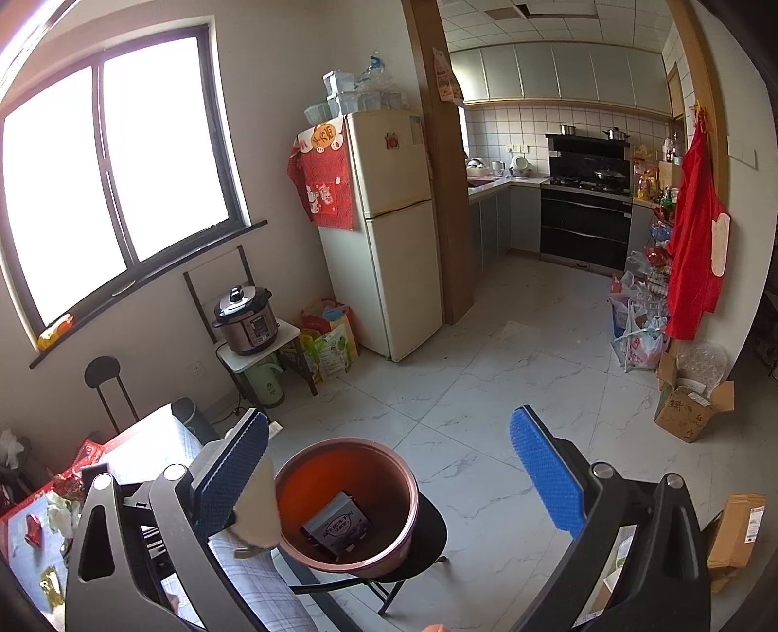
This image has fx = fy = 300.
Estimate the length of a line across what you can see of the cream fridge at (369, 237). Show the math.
Physical span ≈ 63.1 cm
Endpoints: (322, 243), (435, 229)
Span in the image = √((435 − 322)² + (243 − 229)²) = 114 px
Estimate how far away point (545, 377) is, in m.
1.45
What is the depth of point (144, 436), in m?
0.52
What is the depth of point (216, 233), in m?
1.43
